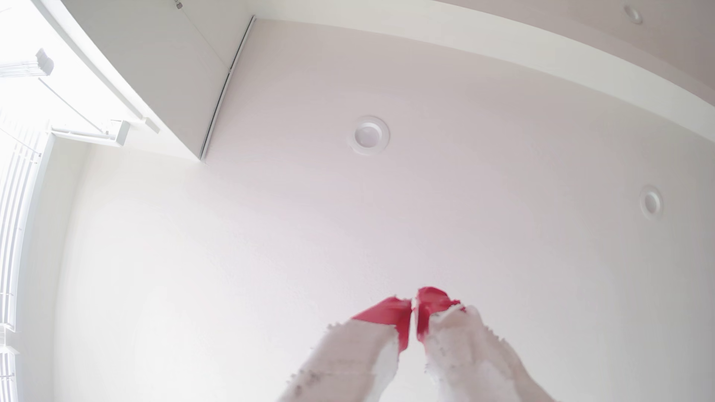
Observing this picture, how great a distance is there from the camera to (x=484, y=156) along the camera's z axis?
49.95 inches

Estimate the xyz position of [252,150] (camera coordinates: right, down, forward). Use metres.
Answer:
(-0.364, -0.178, 1.317)

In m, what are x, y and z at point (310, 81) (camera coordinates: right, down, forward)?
(-0.198, -0.391, 1.335)

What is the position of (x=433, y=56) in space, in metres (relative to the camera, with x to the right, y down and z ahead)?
(0.175, -0.469, 1.323)

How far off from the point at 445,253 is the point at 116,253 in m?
1.06

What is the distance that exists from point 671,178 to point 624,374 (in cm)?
65.7

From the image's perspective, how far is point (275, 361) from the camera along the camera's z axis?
4.016 feet

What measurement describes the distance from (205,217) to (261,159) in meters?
0.24

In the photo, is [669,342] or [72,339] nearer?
[669,342]

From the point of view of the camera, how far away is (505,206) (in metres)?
1.24

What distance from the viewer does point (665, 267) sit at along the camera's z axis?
117.9cm

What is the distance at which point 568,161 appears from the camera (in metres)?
1.25

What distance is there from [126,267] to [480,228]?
1.12m

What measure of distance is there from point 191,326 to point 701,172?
177.6 cm

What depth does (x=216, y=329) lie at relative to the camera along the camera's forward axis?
1250 millimetres

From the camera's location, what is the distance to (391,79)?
1.32m

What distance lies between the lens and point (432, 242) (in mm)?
1243

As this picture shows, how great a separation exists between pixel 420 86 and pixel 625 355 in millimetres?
1045

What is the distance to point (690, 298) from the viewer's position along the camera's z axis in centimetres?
115.4

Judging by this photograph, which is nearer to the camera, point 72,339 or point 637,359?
point 637,359
